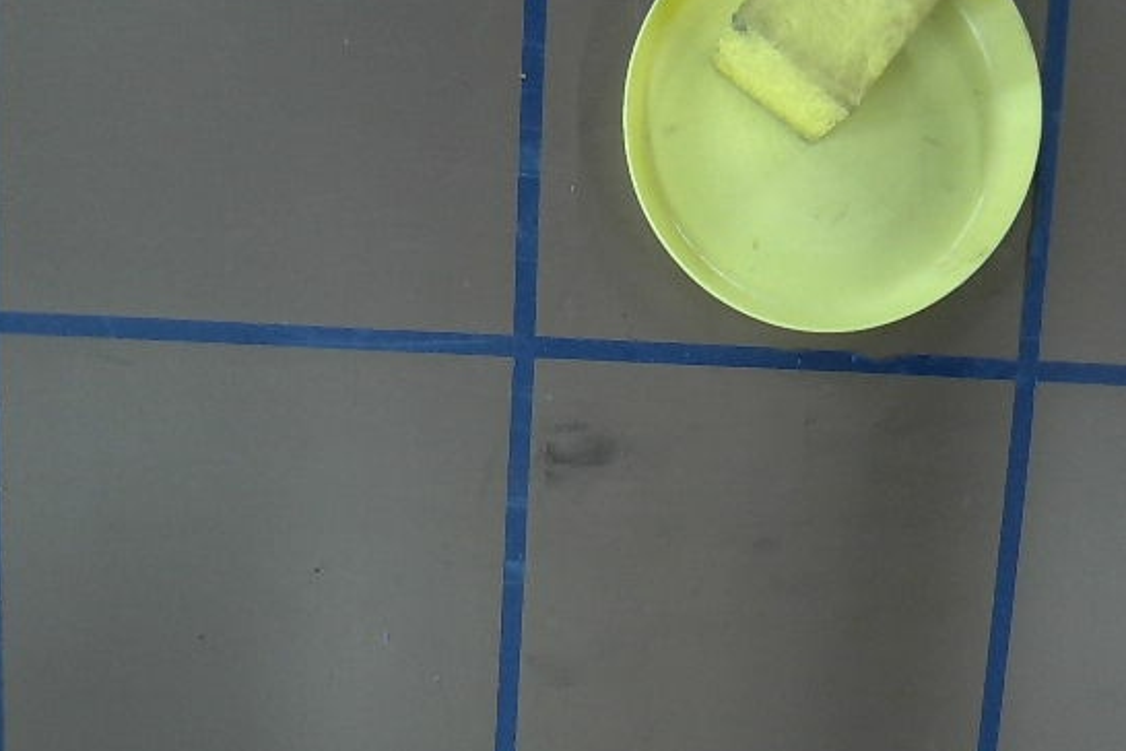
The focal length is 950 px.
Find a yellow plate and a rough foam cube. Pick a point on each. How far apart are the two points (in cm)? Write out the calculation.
Yellow plate: at (846, 232), depth ≈ 43.5 cm
Rough foam cube: at (805, 52), depth ≈ 37.0 cm
Gap across the image ≈ 6.2 cm
Depth gap = 43.5 − 37.0 = 6.5 cm
Total distance = √(gap across the image² + depth gap²) = √(6.2² + 6.5²) = 9.0 cm
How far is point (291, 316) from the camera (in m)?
0.434
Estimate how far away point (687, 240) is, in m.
0.431
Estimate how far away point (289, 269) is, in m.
0.432
